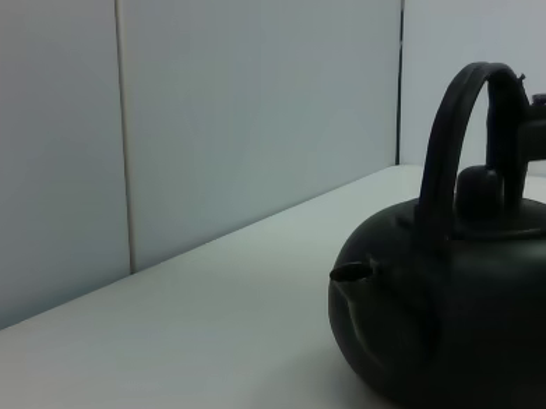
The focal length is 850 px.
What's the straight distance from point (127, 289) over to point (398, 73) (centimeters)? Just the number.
42.5
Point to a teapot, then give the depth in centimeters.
(485, 323), 35.5 cm
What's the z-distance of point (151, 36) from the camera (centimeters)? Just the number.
57.7
